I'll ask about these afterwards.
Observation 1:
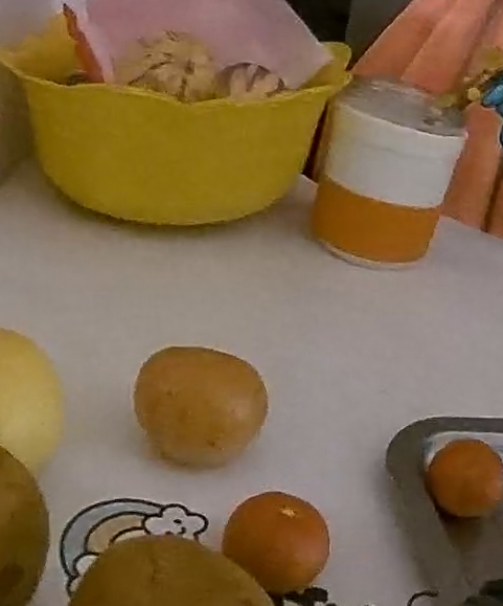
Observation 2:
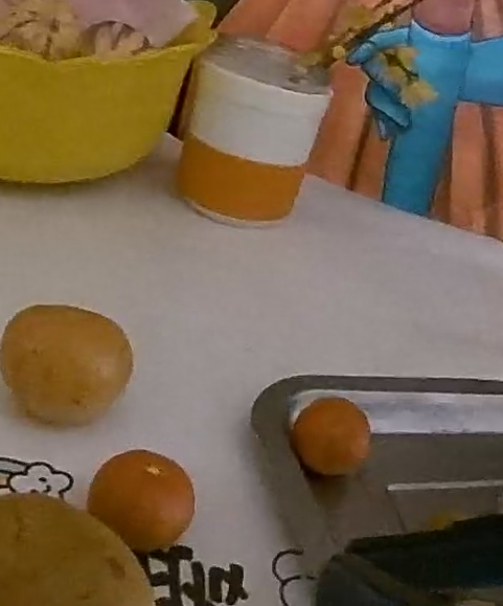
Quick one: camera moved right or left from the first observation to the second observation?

Right.

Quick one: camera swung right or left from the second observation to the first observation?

Left.

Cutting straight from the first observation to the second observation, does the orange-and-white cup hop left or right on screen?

Left.

